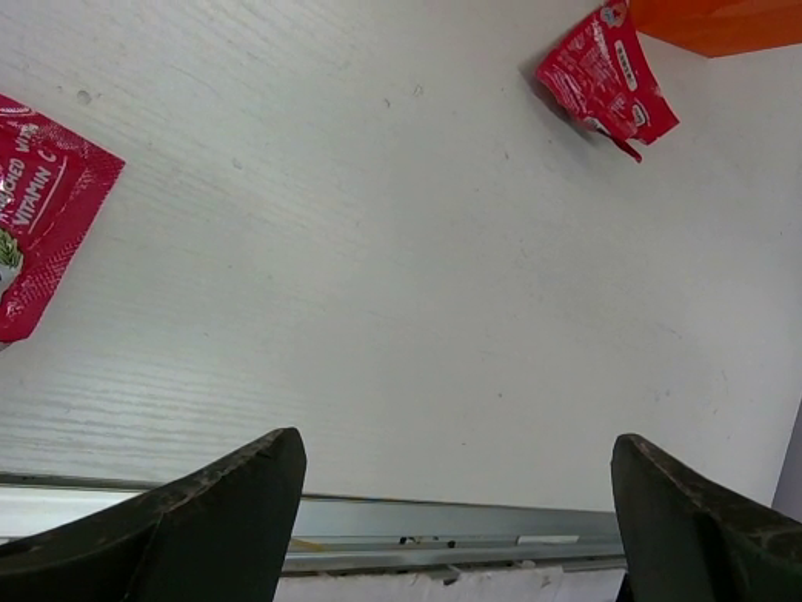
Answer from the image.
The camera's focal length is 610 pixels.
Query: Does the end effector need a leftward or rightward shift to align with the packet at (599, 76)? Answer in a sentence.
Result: To line up with the packet at (599, 76), the gripper must shift right.
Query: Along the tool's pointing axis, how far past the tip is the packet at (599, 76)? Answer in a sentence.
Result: Along the tool axis, the packet at (599, 76) sits beyond the tool tip by 28.5cm.
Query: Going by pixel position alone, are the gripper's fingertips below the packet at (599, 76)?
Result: Yes.
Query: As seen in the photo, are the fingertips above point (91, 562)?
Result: Yes.
